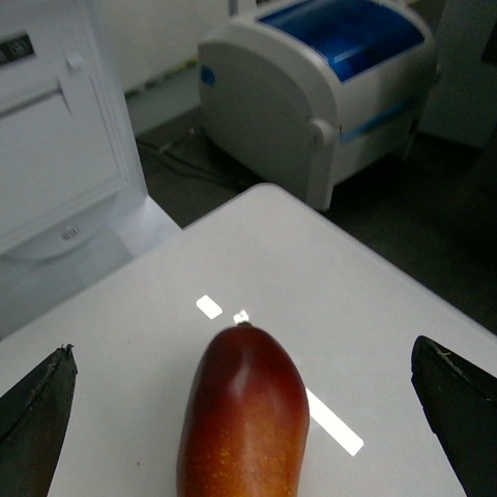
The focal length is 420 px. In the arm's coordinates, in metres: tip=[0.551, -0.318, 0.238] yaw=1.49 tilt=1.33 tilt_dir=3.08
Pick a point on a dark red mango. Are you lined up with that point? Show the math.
Dark red mango: at (245, 430)
Going straight down, the gripper lands at: (250, 491)
Error right in the picture ≈ 0.000 m
Error up in the picture ≈ 0.024 m
Picture right, in the arm's axes = (cos(yaw), sin(yaw)) = (cos(1.49), sin(1.49)) = (0.081, 0.997)
Picture up, in the arm's axes = (-sin(yaw), cos(yaw)) = (-0.997, 0.081)
Move = error right × picture right + error up × picture up = 0.000 × (0.081, 0.997) + 0.024 × (-0.997, 0.081) = (-0.024, 0.002) m
Goal = tip + move = (0.551, -0.318) + (-0.024, 0.002) = (0.527, -0.316) m
Length of the move = √((-0.024)² + 0.002²) = 0.024 m
Lined up (within 0.02 m)? 0.024 ≥ 0.02, so no
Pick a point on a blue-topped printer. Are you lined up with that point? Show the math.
Blue-topped printer: at (314, 87)
Going straight down, the gripper lands at: (250, 491)
Error right in the picture ≈ 0.085 m
Error up in the picture ≈ 0.301 m
Picture right, in the arm's axes = (cos(yaw), sin(yaw)) = (cos(1.49), sin(1.49)) = (0.081, 0.997)
Picture up, in the arm's axes = (-sin(yaw), cos(yaw)) = (-0.997, 0.081)
Move = error right × picture right + error up × picture up = 0.085 × (0.081, 0.997) + 0.301 × (-0.997, 0.081) = (-0.293, 0.109) m
Goal = tip + move = (0.551, -0.318) + (-0.293, 0.109) = (0.258, -0.209) m
Length of the move = √((-0.293)² + 0.109²) = 0.313 m
Lined up (within 0.02 m)? 0.313 ≥ 0.02, so no
